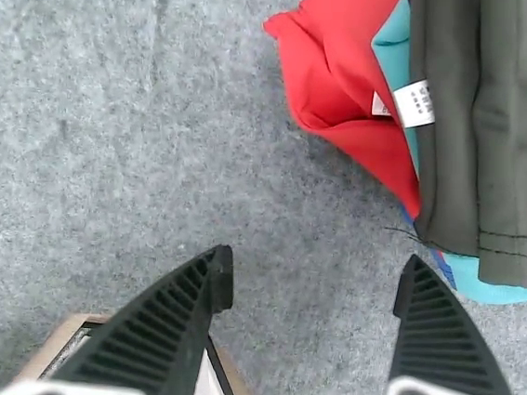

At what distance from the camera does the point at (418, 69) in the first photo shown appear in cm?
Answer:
15
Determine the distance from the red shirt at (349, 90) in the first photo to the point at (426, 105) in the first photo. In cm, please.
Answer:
5
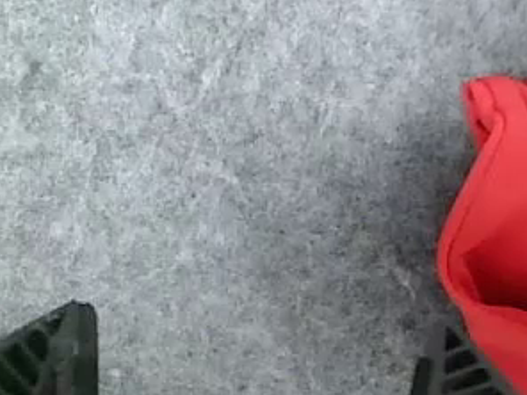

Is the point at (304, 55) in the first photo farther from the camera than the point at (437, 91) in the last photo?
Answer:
no
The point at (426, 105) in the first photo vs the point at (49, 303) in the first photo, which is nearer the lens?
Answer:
point at (426, 105) in the first photo
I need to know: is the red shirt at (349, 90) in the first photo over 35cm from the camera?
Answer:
no
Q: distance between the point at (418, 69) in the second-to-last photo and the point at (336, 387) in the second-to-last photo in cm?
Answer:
19
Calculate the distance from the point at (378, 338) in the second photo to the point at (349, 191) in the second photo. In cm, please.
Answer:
5
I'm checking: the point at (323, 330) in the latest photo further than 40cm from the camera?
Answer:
no
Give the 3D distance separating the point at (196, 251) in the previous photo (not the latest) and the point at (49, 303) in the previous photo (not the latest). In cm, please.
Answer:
8
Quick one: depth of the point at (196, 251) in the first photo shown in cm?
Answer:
23
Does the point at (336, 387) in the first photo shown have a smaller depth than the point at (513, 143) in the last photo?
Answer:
no
